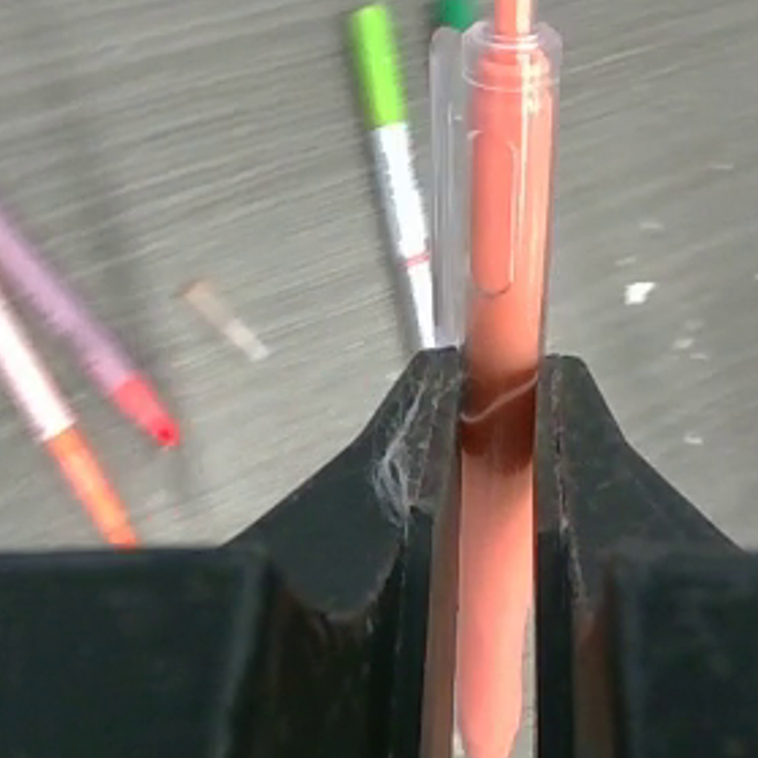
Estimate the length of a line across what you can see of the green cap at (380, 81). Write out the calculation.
Real size ~ 4.1 cm
Edge pixels: (366, 6), (389, 123)
Size in pixels = sqrt((389 - 366)**2 + (123 - 6)**2) = 119 px
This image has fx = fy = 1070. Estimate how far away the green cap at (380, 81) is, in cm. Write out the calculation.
Distance from the camera = focal length * real size / size in pixels = 1070 * 4.1 / 119 = 36.9 cm
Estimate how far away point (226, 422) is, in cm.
34.7
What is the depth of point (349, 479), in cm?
9.7
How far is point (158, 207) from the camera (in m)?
0.345
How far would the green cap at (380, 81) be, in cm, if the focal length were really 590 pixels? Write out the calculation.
Distance from the camera = focal length * real size / size in pixels = 590 * 4.1 / 119 = 20.3 cm
